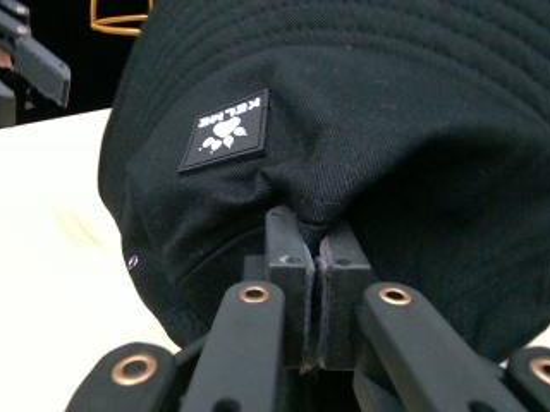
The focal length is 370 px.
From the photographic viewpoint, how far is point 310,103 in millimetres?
95

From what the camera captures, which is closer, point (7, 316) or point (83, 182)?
point (7, 316)

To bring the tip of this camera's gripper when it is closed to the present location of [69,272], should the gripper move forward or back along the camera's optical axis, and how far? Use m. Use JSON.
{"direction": "forward", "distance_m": 0.195}

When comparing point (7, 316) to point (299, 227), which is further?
point (7, 316)

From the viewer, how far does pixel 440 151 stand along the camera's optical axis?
0.297 ft

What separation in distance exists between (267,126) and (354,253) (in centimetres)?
4.4

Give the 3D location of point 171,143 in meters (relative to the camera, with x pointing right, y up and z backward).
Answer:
(-0.036, 0.022, -0.129)

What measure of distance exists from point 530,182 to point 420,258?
0.03 meters

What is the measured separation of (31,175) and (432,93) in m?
0.48

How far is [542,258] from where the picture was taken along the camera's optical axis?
99mm

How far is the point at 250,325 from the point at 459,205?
6.6 cm

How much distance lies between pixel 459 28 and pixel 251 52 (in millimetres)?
63

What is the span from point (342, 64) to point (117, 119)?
0.433 ft

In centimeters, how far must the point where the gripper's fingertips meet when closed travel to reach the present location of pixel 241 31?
7.3

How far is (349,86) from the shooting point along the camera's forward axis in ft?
0.32

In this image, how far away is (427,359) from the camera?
0.06m

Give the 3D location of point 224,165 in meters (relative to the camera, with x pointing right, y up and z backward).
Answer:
(-0.014, 0.011, -0.106)

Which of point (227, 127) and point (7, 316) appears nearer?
point (227, 127)

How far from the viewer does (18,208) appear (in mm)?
382

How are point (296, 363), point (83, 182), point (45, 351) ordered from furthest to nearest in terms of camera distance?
1. point (83, 182)
2. point (45, 351)
3. point (296, 363)

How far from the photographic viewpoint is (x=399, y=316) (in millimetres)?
64

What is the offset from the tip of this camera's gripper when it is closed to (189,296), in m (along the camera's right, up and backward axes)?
(-0.032, -0.022, -0.003)

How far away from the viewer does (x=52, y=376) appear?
0.23 metres

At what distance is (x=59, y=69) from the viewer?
0.22 metres

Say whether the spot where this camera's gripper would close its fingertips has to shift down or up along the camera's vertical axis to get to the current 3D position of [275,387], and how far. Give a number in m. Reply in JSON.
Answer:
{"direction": "down", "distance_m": 0.018}

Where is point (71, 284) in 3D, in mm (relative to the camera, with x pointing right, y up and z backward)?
(-165, -63, -297)

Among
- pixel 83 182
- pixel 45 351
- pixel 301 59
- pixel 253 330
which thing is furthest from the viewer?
pixel 83 182
